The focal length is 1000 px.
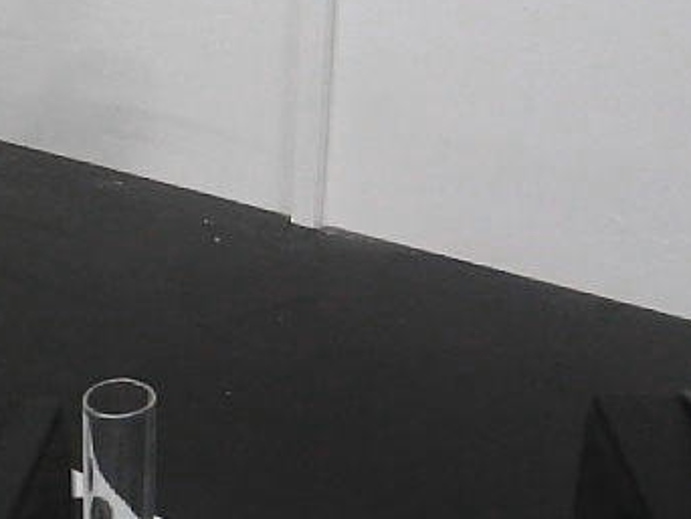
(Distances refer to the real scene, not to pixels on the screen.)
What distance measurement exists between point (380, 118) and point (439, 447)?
12.97 inches

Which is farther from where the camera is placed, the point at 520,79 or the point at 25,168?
the point at 25,168

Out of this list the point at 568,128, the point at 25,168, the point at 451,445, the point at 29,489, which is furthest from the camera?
the point at 25,168

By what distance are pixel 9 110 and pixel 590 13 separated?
1.985 feet

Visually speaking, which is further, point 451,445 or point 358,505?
point 451,445

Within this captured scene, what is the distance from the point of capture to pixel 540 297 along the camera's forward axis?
0.752m

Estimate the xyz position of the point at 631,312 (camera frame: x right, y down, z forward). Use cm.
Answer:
(20.9, 3.8, 74.0)

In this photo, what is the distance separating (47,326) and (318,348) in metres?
0.179

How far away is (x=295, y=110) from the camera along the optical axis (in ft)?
2.756

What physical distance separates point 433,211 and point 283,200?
0.470 ft

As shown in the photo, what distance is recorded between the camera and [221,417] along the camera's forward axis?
57.2cm

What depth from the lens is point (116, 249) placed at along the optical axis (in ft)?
2.566

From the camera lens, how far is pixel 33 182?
91.7 centimetres

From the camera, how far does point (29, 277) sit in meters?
0.725

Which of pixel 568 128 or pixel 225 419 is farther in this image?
pixel 568 128

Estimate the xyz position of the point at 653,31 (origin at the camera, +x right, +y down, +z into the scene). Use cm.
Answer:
(21.1, -15.7, 68.2)

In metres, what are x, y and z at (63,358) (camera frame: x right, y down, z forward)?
(-0.175, 0.061, 0.622)

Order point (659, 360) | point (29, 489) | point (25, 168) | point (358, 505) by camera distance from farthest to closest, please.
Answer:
point (25, 168) → point (659, 360) → point (358, 505) → point (29, 489)

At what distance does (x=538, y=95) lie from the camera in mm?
737

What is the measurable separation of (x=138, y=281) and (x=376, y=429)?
24.5 cm

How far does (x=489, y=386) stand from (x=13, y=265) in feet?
1.194

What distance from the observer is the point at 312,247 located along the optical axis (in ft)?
2.666

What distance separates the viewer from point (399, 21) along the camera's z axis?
0.771 meters
